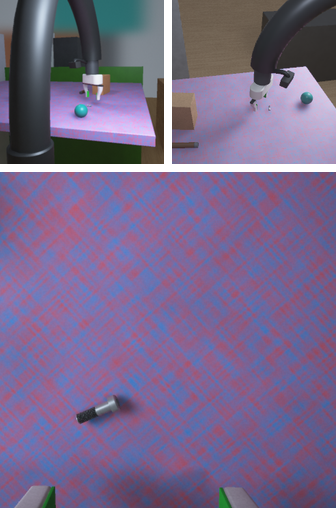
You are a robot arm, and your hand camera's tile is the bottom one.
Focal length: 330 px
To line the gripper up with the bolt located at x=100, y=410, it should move 1.7 centimeters left and 2.9 centimeters up.
